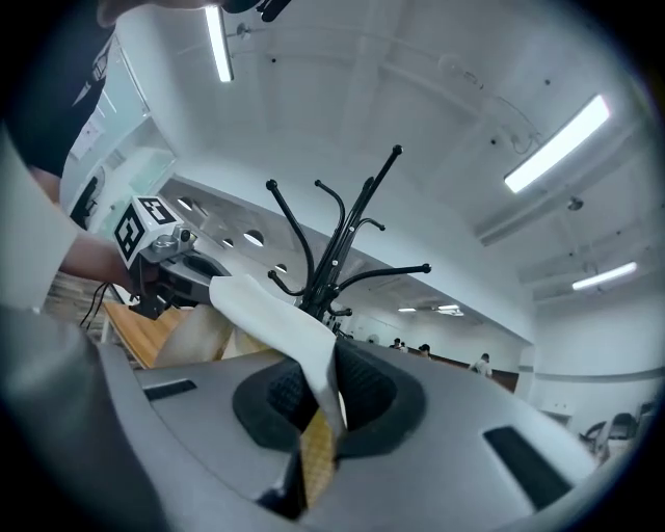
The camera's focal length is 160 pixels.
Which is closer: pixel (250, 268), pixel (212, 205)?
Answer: pixel (212, 205)
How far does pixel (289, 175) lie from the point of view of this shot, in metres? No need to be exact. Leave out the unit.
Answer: 2.0
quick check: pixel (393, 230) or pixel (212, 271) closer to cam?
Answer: pixel (212, 271)
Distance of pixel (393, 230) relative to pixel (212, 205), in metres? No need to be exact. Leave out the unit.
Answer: 5.5
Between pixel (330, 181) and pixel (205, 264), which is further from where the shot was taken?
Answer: pixel (330, 181)
